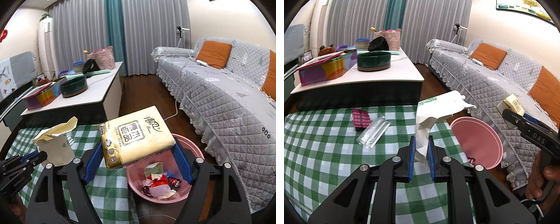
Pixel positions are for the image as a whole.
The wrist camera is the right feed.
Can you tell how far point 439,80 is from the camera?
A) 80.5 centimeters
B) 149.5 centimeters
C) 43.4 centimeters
B)

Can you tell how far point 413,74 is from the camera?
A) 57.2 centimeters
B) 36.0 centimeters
B)

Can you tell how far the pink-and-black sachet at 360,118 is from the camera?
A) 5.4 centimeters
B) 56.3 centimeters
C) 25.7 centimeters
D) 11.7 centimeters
C)

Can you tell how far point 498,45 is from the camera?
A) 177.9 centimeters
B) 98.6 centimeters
B)

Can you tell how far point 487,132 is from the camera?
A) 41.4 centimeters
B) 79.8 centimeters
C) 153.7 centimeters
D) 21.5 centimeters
A)

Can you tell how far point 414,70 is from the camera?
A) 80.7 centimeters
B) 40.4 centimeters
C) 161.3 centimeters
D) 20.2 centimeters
B)

